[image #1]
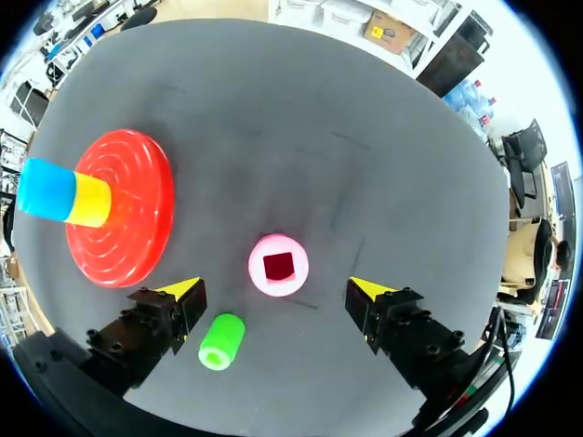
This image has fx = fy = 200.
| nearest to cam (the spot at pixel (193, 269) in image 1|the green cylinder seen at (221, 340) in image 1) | green cylinder seen at (221, 340) in image 1 |
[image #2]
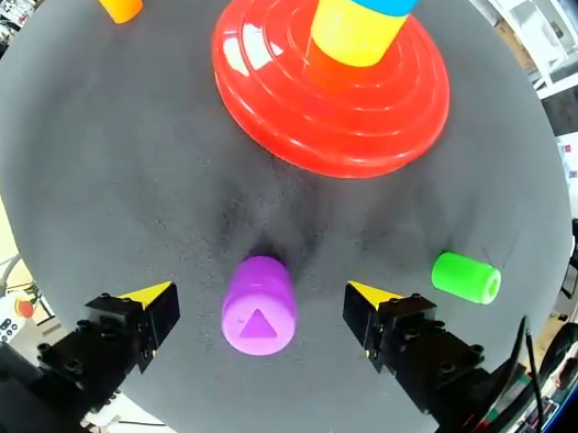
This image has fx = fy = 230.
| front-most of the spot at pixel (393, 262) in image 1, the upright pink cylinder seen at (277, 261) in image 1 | upright pink cylinder seen at (277, 261) in image 1 |
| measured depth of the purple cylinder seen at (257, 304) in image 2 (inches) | 3.3 |
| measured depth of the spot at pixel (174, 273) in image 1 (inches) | 6.0 |
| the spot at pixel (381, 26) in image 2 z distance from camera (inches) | 3.0 |
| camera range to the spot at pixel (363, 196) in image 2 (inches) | 5.5 |
